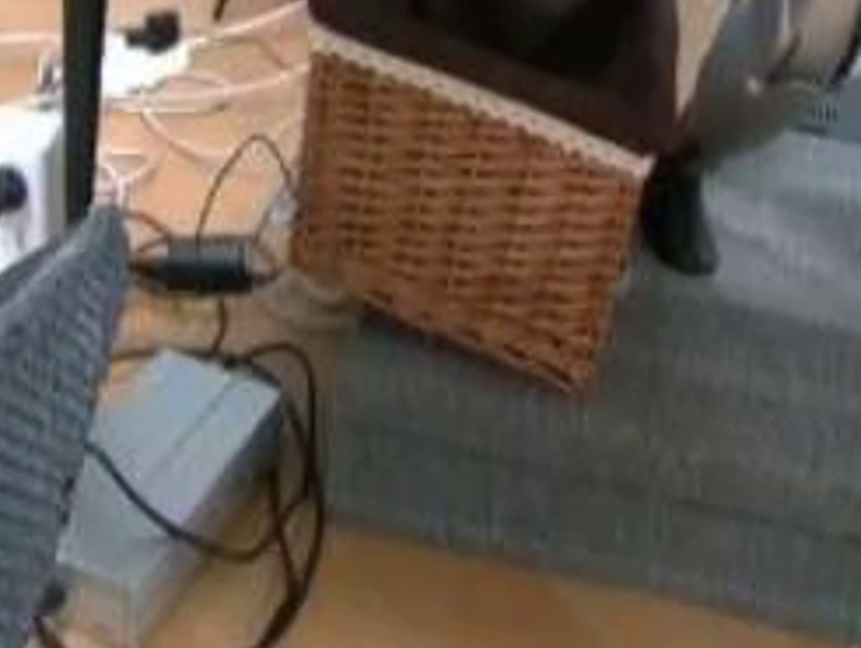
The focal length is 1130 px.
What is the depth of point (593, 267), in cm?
98.0
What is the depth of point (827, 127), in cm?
162.1
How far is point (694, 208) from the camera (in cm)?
126.6
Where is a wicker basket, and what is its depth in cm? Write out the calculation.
Pixel: (470, 215)
Edges: (302, 150), (617, 277)
Span in pixels = √((617 − 302)² + (277 − 150)²) = 340 px
Actual span ≈ 28.8 cm
Depth = focal length × actual span / span in pixels = 1130 × 28.8 / 340 = 95.7 cm
